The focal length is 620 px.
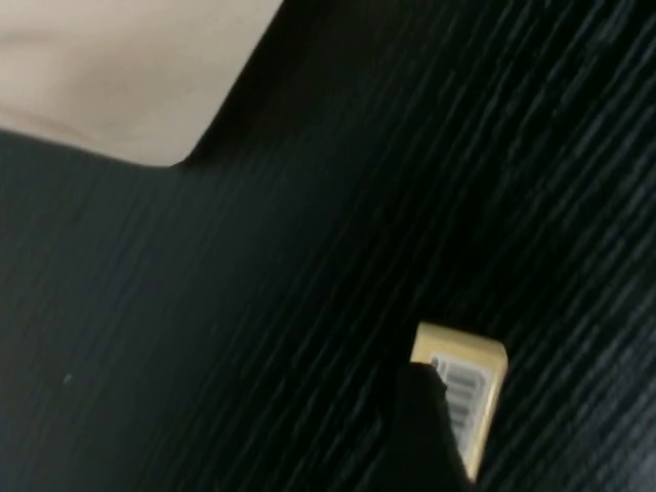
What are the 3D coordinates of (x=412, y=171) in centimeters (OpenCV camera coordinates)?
(2.4, -2.3, 17.0)

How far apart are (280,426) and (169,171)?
0.12 m

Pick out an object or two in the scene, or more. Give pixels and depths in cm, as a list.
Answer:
- tan eraser (460, 394): 15.4 cm

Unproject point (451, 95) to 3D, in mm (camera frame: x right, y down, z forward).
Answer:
(34, -43, 167)

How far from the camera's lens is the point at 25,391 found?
0.21m

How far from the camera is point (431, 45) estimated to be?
0.552 ft

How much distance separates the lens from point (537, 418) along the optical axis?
0.17m

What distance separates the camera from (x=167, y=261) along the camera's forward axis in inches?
7.67

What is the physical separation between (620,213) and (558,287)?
24 mm

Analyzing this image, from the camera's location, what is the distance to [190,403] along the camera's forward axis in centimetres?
19.1

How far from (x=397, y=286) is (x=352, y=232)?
2.0 cm

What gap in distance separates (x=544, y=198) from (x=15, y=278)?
169 millimetres

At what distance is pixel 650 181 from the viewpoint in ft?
0.52

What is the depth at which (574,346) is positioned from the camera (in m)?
0.16

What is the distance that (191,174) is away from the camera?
18.5cm
